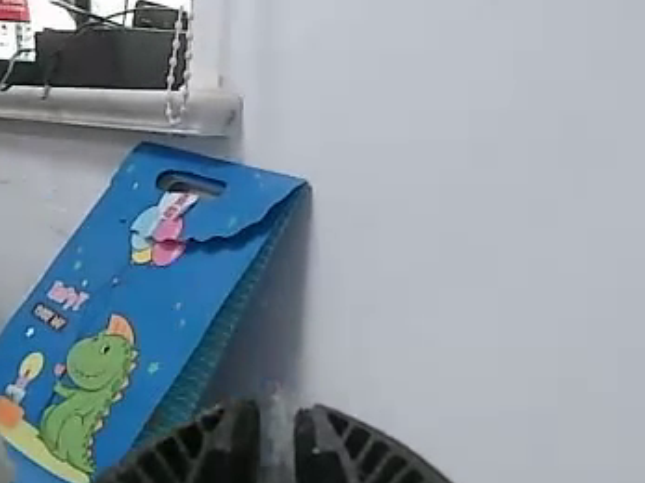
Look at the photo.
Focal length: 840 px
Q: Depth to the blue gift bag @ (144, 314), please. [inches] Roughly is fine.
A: 23 inches
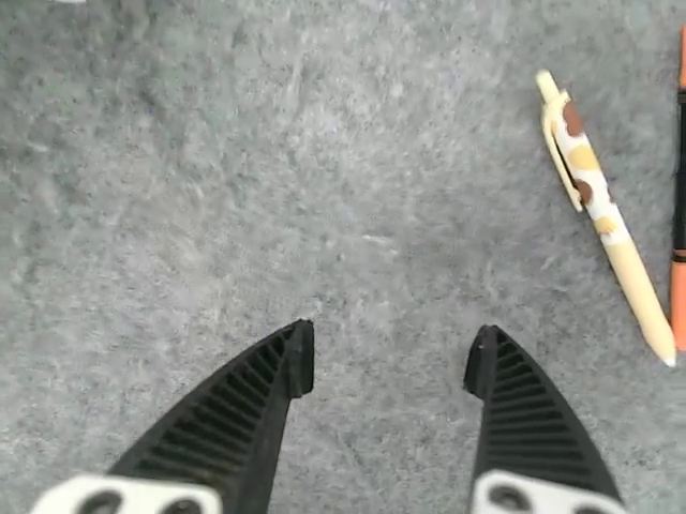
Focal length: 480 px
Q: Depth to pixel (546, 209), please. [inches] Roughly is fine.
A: 8 inches
